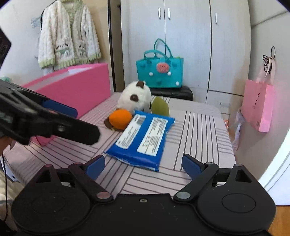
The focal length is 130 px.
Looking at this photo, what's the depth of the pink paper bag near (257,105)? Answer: 0.563 m
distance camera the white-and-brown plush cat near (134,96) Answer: 0.278 m
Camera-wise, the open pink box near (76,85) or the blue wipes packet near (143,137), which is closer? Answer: the blue wipes packet
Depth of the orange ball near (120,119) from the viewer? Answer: 0.248 m
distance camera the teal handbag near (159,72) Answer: 0.827 m
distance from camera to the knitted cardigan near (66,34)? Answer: 0.741 m
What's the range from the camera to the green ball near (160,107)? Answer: 0.285 m
